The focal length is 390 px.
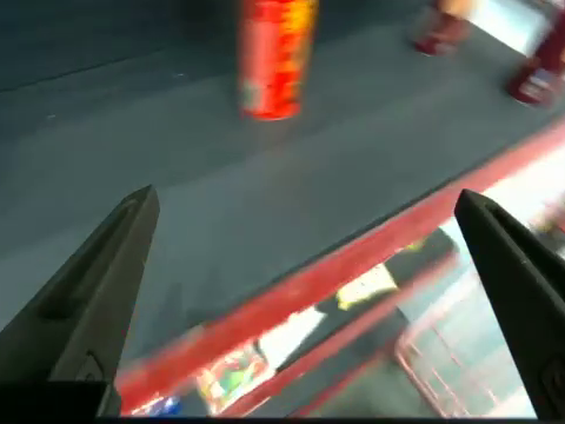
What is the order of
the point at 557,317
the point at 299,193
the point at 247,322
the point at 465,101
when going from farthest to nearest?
the point at 465,101 > the point at 299,193 > the point at 247,322 > the point at 557,317

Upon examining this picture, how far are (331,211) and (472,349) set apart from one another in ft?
3.58

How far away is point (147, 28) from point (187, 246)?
0.25 meters

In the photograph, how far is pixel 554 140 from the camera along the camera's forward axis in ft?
1.61

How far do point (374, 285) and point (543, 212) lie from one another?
32.2 cm

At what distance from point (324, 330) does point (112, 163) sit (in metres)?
0.50

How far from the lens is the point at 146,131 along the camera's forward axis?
0.42 m

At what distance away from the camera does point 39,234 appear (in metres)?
0.33

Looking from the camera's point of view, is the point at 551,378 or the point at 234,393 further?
the point at 234,393

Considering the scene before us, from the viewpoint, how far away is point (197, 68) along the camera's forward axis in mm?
479

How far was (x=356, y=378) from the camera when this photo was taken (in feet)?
3.74

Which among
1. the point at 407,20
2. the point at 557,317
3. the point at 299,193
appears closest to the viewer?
the point at 557,317

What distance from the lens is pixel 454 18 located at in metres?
0.52

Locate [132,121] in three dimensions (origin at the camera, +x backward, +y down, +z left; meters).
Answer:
(-0.429, -0.100, 0.168)

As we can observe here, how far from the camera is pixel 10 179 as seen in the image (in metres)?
0.37

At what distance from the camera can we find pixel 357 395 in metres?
1.12

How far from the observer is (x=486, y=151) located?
0.44 meters

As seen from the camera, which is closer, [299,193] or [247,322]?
[247,322]

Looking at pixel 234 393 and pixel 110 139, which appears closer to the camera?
pixel 110 139

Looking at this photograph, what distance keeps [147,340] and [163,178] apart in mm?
163

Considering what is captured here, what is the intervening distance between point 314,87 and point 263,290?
28.9cm

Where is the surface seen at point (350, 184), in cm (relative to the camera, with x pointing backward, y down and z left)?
(-39.4, -2.7, -6.9)

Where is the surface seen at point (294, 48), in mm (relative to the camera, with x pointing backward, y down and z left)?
(-387, -163, -12)
